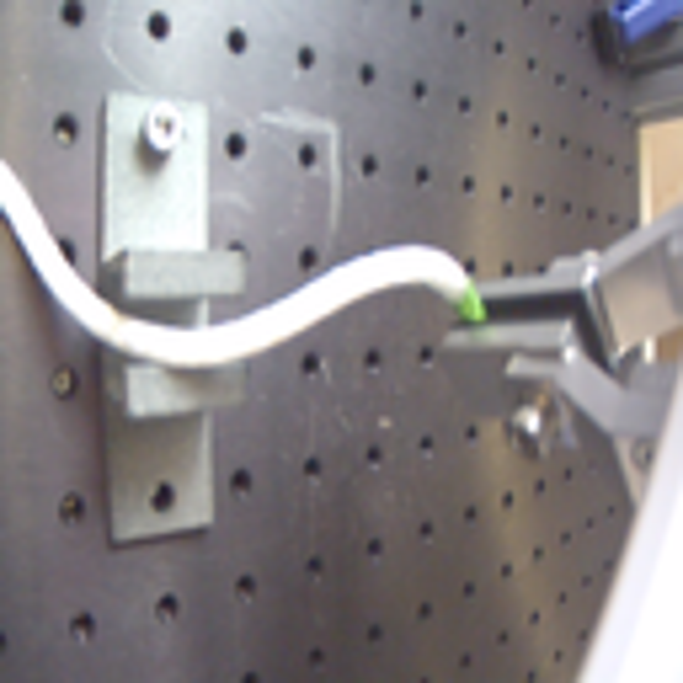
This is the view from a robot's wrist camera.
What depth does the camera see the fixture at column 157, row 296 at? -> 11.8 cm
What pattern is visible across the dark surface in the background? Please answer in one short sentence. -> The surface is covered with a regular grid of small round holes.
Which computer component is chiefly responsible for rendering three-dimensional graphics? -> The graphics processing unit (GPU)
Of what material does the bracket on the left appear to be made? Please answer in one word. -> Metal
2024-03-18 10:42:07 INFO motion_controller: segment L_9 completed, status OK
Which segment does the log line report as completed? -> Segment L_9
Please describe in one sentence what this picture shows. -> A white cable with a green tip curves past a grey bracket mounted on a dark perforated board, with its tip at a gripper on the right.
